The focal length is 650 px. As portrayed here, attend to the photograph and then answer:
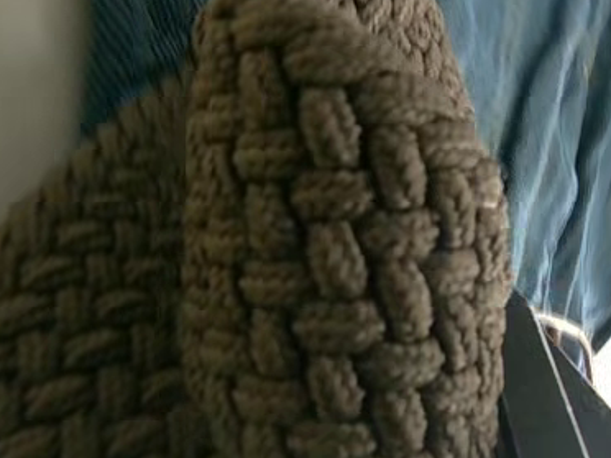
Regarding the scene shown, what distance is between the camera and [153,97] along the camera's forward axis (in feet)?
0.240

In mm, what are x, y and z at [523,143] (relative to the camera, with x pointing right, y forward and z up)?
(76, 224, 30)

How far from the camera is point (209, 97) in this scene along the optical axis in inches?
2.36

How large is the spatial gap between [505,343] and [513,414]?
1.0cm

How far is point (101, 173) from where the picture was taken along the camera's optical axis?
70 millimetres

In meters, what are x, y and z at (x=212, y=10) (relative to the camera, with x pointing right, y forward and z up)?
(-0.008, 0.062, 0.020)

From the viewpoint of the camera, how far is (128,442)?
0.064 m

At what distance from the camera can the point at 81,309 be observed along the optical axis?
6.7 centimetres

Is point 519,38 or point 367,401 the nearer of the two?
point 367,401

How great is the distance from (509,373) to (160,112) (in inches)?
1.81

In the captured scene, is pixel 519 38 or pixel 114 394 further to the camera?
pixel 519 38

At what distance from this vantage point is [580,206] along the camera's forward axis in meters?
0.297

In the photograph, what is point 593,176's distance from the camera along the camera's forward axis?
29.6 cm

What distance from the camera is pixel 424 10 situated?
3.51 inches

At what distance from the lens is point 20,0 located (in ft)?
0.279

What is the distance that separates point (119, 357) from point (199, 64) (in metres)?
0.030

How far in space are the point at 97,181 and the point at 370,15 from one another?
0.037 metres

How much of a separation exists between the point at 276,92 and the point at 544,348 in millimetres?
39

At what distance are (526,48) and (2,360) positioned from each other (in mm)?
202

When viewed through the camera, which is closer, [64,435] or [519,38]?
[64,435]

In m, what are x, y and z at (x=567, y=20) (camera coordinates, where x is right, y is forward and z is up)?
(0.097, 0.236, 0.077)
